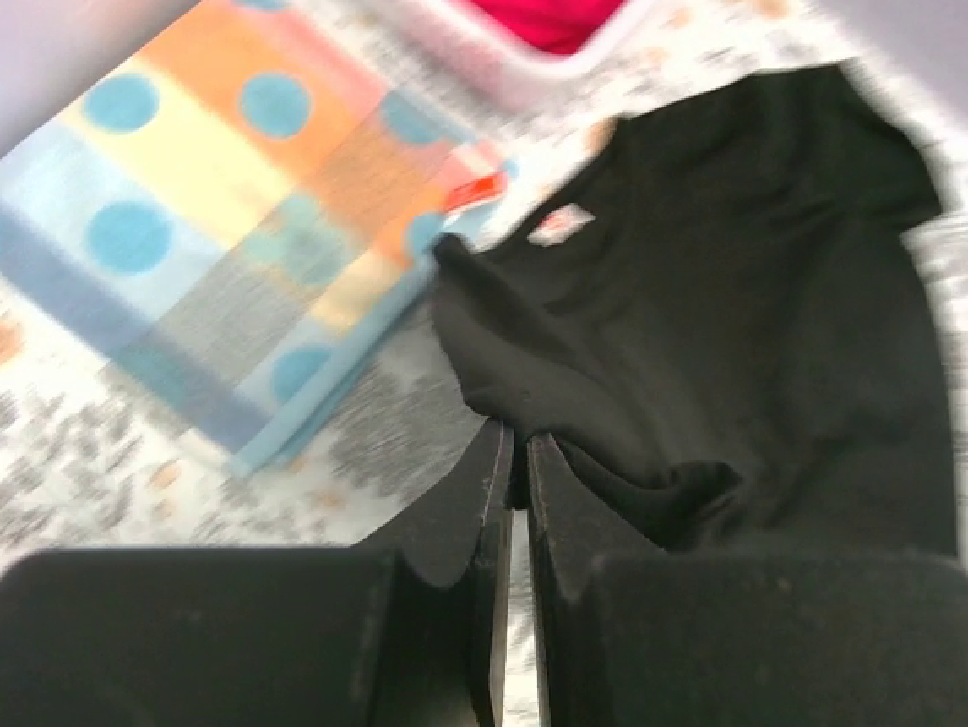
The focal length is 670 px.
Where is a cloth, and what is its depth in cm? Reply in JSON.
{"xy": [222, 217], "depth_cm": 39.7}
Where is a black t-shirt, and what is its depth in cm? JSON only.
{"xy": [722, 350], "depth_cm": 43.1}
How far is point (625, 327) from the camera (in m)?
0.415
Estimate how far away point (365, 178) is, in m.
0.423
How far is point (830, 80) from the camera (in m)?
0.528
